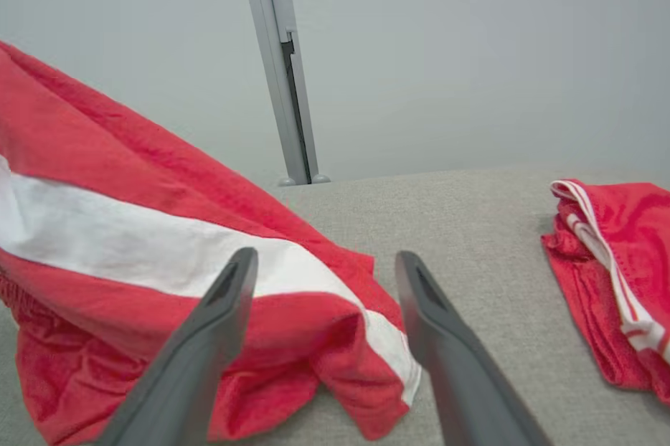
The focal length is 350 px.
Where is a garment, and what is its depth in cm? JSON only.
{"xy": [145, 222], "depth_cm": 16.3}
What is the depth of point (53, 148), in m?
0.161
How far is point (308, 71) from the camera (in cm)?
58.7
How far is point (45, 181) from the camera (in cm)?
15.7
